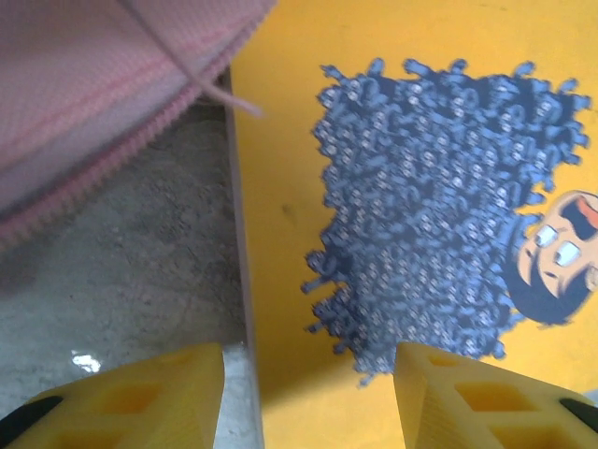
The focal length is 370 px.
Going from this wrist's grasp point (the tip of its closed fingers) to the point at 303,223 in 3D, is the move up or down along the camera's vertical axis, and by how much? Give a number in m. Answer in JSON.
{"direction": "up", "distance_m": 0.036}

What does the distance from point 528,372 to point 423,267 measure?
0.062m

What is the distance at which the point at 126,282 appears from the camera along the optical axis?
9.4 centimetres

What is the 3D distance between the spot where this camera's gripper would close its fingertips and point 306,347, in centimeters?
0.7

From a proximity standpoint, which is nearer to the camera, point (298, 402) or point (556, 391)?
point (556, 391)

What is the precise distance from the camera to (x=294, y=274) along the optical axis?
0.309 feet

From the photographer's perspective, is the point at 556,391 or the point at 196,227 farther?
the point at 196,227

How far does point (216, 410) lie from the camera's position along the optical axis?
0.088 m

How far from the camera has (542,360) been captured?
0.125 meters

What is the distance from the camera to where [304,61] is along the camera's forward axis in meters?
0.084

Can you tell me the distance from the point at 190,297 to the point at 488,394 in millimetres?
74

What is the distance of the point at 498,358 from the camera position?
11.9cm

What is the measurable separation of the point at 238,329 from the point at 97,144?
6.0 centimetres

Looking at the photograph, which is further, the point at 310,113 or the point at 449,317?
the point at 449,317

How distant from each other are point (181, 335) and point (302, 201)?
0.050 meters

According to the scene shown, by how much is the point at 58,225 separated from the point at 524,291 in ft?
0.437

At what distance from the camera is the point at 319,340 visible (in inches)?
3.92

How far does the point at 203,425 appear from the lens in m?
0.078

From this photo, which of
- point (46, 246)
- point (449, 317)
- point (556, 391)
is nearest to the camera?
point (556, 391)

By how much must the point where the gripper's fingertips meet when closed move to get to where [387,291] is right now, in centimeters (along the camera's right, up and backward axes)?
(2.2, 1.7, -0.8)

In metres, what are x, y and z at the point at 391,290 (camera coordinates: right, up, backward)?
(0.024, -0.018, -0.101)

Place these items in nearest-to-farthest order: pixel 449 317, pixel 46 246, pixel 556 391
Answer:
1. pixel 556 391
2. pixel 46 246
3. pixel 449 317

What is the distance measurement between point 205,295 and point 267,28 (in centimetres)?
6.8

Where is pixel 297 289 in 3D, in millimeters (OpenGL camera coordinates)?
(-2, -17, -95)

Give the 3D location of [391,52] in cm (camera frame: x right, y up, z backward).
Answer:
(2.1, 4.1, -8.8)

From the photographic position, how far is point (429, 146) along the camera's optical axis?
9.5cm

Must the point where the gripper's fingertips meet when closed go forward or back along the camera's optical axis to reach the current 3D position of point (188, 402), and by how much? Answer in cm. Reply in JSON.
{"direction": "back", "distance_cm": 2.4}
